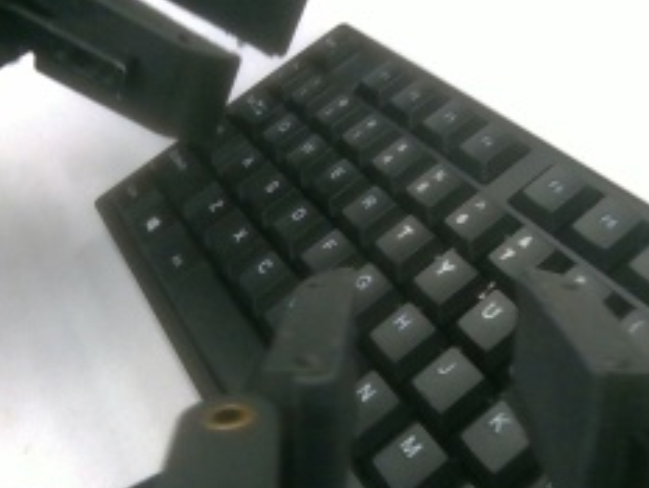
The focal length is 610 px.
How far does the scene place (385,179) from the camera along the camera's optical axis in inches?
7.63

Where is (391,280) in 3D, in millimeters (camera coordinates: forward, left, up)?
(175, -20, -11)

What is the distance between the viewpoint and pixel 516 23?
0.255 m

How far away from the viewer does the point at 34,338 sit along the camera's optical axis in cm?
23.4

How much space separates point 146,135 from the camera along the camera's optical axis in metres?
0.291

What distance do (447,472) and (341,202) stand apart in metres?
0.093

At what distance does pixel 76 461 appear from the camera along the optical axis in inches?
7.62

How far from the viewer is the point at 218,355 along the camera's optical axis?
178 mm

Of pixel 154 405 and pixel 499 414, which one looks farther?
pixel 154 405

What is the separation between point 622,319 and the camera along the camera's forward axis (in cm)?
13.8

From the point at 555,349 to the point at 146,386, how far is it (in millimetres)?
155

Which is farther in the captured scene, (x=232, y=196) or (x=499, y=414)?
(x=232, y=196)

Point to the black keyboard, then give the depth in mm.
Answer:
[449,263], 164 mm

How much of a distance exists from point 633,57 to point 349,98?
10.8 centimetres

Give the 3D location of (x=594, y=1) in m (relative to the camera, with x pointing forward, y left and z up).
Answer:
(0.247, -0.113, 0.101)

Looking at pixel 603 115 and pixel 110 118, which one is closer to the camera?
pixel 603 115

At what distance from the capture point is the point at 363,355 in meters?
0.159

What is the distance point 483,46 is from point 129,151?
6.43 inches
